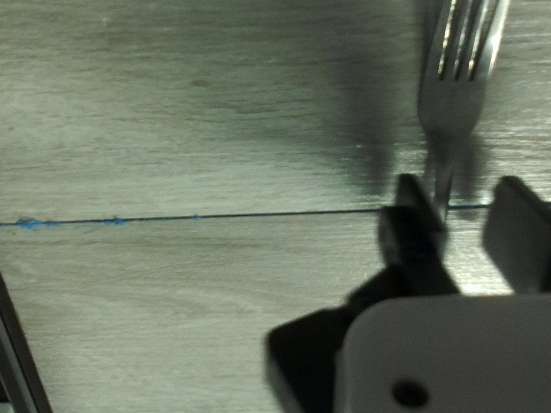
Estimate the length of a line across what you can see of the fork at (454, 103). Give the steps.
Physical size: about 2.4 cm
Opposite edges: (418, 94), (481, 111)
Size in pixels = sqrt((481 - 418)^2 + (111 - 94)^2) = 65 px
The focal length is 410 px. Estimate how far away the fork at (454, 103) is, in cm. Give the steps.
Distance = focal length * physical size / size in pixels = 410 * 2.4 / 65 = 15.1 cm
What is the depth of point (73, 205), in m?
0.171
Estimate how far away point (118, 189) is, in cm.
16.7
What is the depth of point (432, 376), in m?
0.069
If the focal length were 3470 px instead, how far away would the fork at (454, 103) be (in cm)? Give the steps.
Distance = focal length * physical size / size in pixels = 3470 * 2.4 / 65 = 128.1 cm
